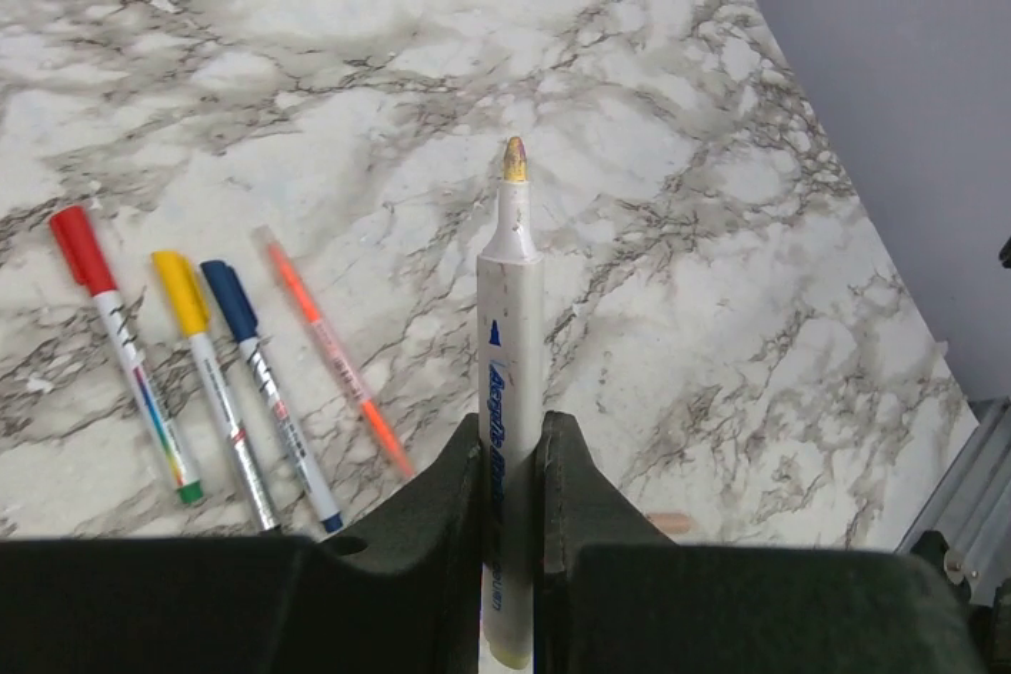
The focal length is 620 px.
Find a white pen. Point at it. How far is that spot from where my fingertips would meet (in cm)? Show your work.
Where the fingertips would meet: pixel (518, 427), depth: about 14.9 cm
White pen: pixel (510, 260), depth: about 10.8 cm
Ahead = object depth - fingertip depth = 10.8 - 14.9 = -4.1 cm
Right of the fingertips: about 0.1 cm
Down from the fingertips: about -3.4 cm
Straight-line distance = sqrt(ahead^2 + right^2 + down^2) = sqrt((-4.1)^2 + 0.1^2 + (-3.4)^2) = 5.3 cm
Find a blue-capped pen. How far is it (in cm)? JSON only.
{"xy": [220, 274], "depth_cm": 29.4}
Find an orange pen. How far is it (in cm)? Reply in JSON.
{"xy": [343, 367], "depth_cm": 31.6}
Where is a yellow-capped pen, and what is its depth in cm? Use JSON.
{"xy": [174, 270], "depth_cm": 28.5}
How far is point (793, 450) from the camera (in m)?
0.48
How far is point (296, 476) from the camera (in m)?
0.30
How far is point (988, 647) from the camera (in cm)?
39.7
